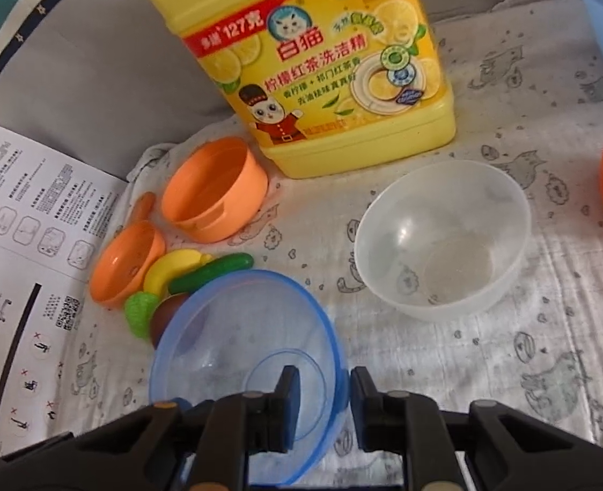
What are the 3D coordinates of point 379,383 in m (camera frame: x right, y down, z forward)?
(0.040, 0.071, 0.195)

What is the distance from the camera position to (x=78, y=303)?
0.438m

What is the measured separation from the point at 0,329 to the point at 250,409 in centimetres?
44.8

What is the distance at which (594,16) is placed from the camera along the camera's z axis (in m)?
0.185

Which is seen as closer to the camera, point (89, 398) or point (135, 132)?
point (89, 398)

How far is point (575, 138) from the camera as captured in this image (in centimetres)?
20.7

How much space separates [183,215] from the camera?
33.4 centimetres

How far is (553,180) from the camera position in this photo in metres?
0.202

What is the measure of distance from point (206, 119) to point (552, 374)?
17.27 inches

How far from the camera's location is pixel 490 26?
26.9cm

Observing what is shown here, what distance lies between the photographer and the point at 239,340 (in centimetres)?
17.3

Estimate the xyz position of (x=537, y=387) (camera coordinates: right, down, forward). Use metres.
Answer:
(0.111, 0.065, 0.156)

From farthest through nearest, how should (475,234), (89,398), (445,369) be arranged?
(89,398) → (475,234) → (445,369)

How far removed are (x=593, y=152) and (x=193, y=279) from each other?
290mm

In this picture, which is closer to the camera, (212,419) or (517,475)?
(517,475)

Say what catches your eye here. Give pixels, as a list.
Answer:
- clear white bowl [443,242]

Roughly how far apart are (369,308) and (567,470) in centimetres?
17.4

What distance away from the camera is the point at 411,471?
0.193ft
